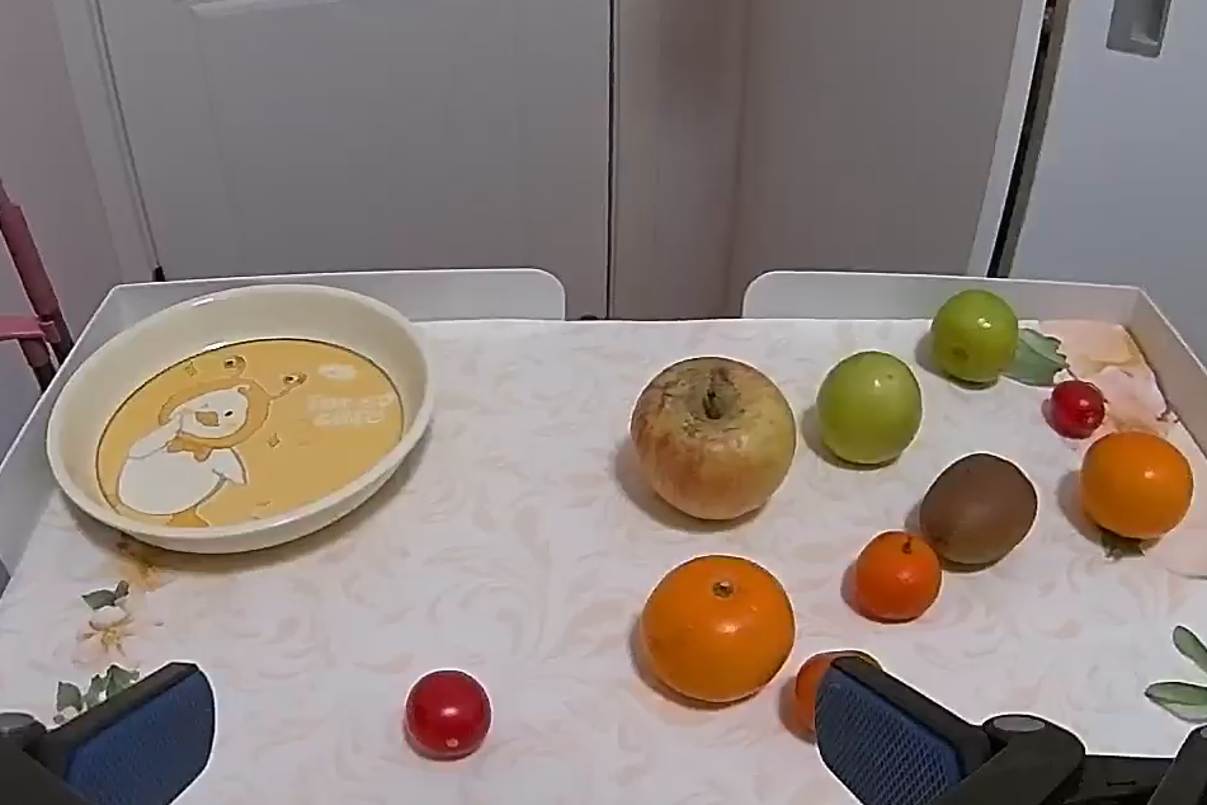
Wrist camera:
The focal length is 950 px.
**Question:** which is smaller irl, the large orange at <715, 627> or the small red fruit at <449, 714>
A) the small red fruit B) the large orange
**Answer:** A

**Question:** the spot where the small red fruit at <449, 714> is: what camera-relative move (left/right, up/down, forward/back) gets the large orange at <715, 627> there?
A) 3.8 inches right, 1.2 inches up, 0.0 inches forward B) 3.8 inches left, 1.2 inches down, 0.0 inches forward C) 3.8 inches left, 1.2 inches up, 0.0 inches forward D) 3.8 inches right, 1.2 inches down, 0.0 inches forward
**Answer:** B

